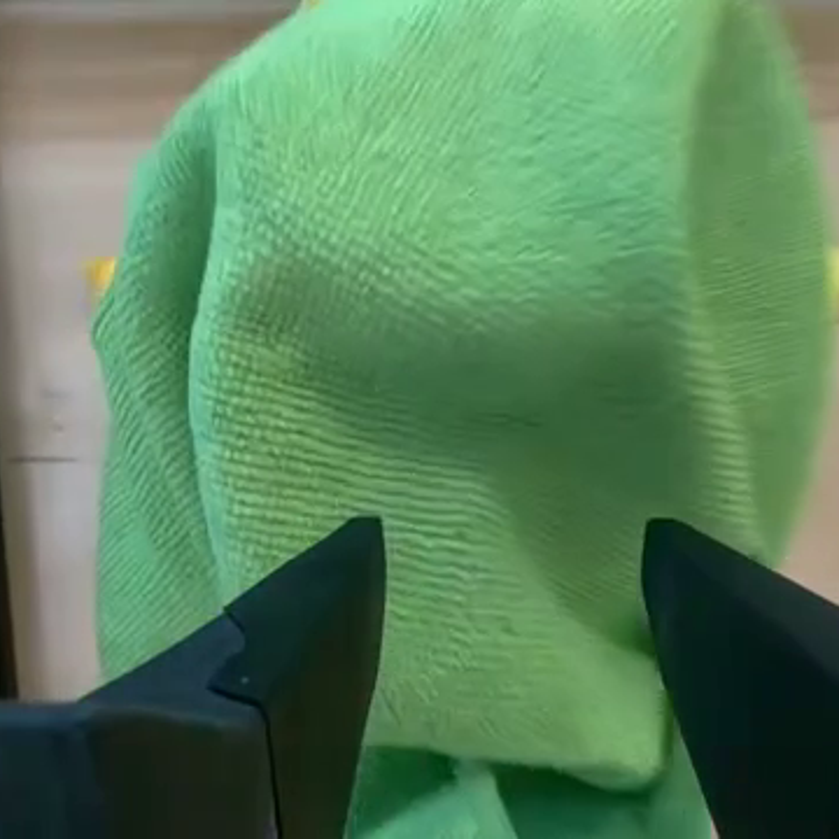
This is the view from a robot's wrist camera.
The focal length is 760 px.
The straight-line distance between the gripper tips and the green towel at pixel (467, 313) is 0.043 m.
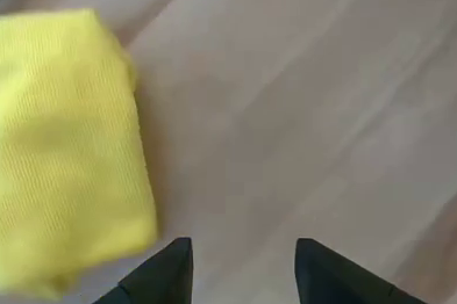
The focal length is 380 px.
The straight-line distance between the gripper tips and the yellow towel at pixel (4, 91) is 0.190 m.
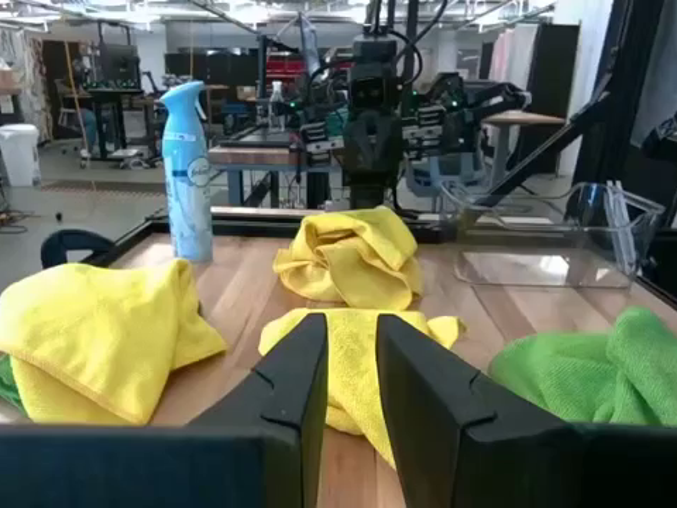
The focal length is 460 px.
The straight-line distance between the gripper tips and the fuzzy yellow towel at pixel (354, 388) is 0.217 m.
